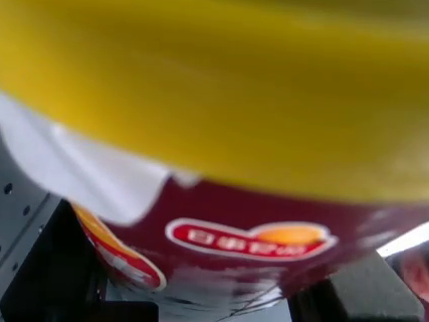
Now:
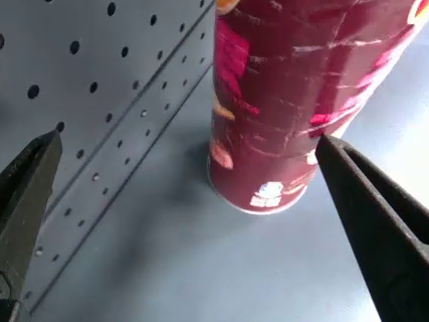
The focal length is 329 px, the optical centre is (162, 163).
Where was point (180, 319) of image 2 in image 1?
out of view
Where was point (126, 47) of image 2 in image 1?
[9, 184]
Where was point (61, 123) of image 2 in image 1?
out of view
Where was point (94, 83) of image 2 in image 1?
out of view
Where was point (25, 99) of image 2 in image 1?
out of view
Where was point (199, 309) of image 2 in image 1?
out of view
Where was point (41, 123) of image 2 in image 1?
out of view
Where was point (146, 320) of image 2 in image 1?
out of view
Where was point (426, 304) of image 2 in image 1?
on the gripper
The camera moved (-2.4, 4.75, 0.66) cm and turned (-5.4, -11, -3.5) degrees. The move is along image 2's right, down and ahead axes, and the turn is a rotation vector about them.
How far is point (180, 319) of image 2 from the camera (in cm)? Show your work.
Match in image 1: out of view, so can't triangulate
Depth by eye ≈ 16.6 cm
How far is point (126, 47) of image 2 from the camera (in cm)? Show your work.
Match in image 1: (9, 184)
Lens distortion: small
With the camera's turn undone = (9, 184) rotated by (5.4, 11, 3.5) degrees = (80, 146)
Disparity in y = 146 − 47 = 99 px
Pixels from centre = 146 − 163 = -17 px
Depth = (focal length × move down − pixels from centre × move ahead) / disparity = (329 × 4.75 − (-17) × 0.66) / 99 = (1562.75 − (-11.22)) / 99 = 1573.97 / 99 = 15.9 cm
